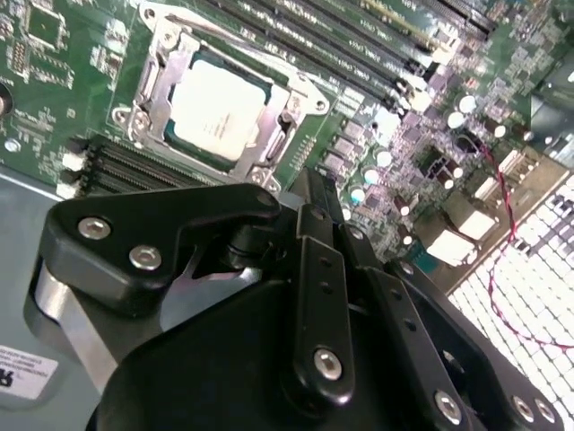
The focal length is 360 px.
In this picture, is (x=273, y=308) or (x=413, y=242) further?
(x=413, y=242)

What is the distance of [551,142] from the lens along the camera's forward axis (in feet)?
0.588

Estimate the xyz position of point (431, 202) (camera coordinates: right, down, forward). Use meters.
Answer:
(0.090, -0.007, 0.217)

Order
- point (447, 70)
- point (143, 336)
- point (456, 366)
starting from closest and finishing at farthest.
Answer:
point (143, 336)
point (456, 366)
point (447, 70)

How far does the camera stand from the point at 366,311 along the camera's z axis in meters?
0.092

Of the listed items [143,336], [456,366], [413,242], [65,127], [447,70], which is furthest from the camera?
[413,242]

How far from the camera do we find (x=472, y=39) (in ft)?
0.561

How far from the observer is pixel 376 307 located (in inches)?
3.48

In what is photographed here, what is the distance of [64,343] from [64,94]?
0.529 feet

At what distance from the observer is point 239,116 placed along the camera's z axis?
0.184 metres

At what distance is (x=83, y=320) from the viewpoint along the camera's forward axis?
6.7cm

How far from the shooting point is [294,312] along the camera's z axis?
73mm

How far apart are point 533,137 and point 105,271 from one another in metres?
0.213

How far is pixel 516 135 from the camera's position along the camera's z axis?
19.0 centimetres

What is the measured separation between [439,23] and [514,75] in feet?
0.163

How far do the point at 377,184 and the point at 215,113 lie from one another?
10.1 centimetres

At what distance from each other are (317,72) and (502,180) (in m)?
0.106

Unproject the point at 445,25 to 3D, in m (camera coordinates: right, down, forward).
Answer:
(0.076, -0.090, 0.168)

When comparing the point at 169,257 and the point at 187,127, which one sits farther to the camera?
the point at 187,127

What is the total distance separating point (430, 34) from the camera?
0.557 feet

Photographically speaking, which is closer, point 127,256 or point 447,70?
point 127,256

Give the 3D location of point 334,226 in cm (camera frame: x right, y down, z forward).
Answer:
(1.7, 0.5, 12.6)

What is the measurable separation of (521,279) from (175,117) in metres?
0.192
